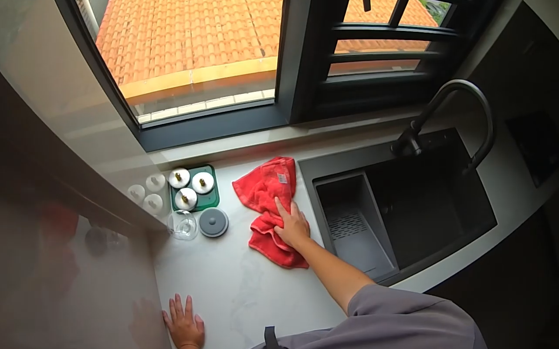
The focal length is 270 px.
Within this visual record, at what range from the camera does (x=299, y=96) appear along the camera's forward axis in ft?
2.378

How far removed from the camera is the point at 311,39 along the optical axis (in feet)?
1.732

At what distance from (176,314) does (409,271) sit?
0.722 metres

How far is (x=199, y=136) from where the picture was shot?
82.9 cm

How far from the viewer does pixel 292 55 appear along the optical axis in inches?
24.32

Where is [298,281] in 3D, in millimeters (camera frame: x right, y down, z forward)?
(53, 306, 715)

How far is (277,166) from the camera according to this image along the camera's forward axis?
0.800m

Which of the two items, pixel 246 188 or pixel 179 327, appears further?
pixel 246 188

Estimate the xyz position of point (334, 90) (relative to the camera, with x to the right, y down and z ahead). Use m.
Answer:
(0.171, -0.256, 0.782)

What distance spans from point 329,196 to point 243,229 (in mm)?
452

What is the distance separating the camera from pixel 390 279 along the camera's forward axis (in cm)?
76.2

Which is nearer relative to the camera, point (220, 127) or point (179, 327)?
point (179, 327)

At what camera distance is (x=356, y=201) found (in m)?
1.036

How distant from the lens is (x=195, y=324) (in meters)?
0.626

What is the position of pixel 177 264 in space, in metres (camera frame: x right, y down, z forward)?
(-0.298, 0.269, 0.717)

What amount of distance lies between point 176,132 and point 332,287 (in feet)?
2.146

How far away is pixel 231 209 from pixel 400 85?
0.718m

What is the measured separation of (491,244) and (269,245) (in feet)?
6.466

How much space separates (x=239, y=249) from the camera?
74.7 centimetres

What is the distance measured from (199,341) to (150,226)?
1.139ft
